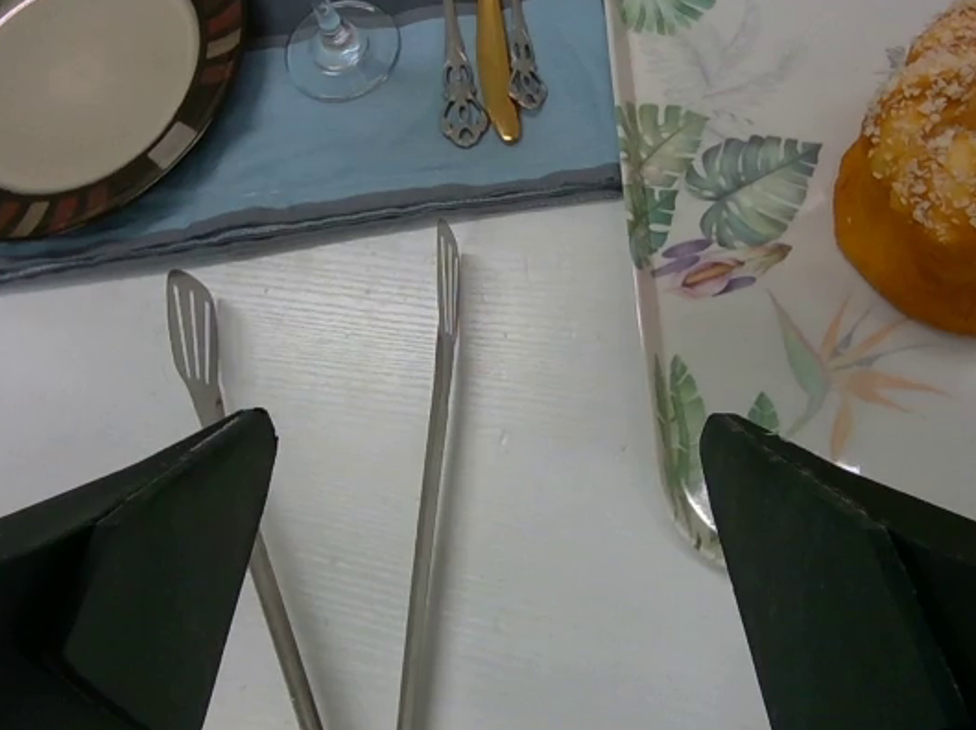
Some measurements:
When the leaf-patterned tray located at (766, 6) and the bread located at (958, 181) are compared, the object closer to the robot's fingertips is the bread.
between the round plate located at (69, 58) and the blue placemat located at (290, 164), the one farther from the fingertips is the round plate.
